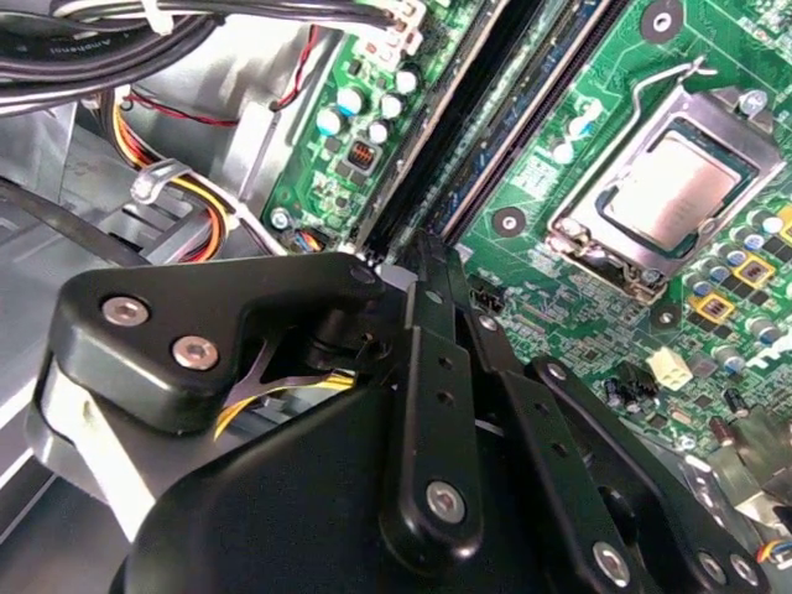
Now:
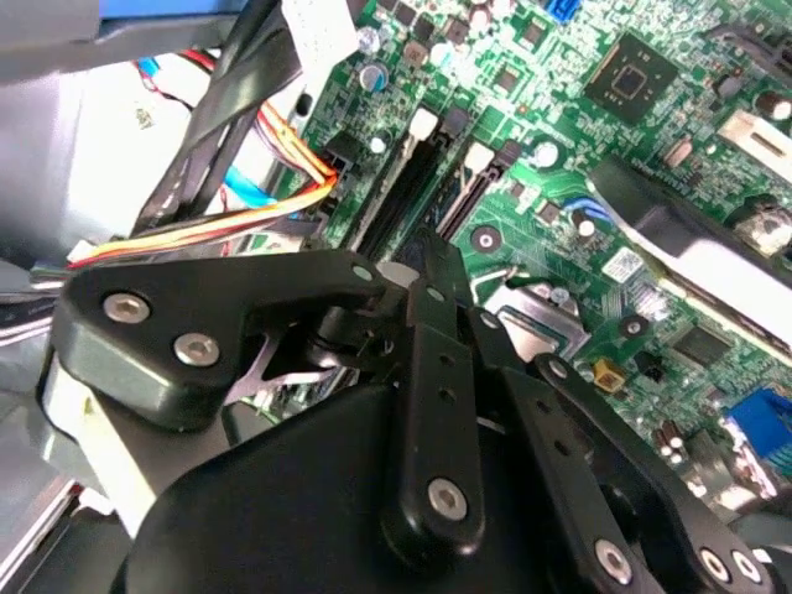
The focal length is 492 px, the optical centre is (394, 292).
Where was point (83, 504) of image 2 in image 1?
hidden
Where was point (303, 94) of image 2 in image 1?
out of view
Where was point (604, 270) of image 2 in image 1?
out of view
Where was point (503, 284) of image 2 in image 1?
[679, 85]
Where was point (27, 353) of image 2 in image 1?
[43, 169]
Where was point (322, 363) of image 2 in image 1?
moved
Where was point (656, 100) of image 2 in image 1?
out of view
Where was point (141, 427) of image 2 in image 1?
on the gripper
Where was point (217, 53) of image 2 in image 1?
out of view
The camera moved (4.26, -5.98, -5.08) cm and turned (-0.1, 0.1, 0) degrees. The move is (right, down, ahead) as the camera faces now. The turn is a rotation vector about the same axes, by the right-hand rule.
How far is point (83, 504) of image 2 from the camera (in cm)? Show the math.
Match in image 1: hidden, so can't triangulate
Estimated depth ≈ 21.2 cm
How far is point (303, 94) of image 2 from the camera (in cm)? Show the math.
Match in image 1: out of view, so can't triangulate
Estimated depth ≈ 17.4 cm
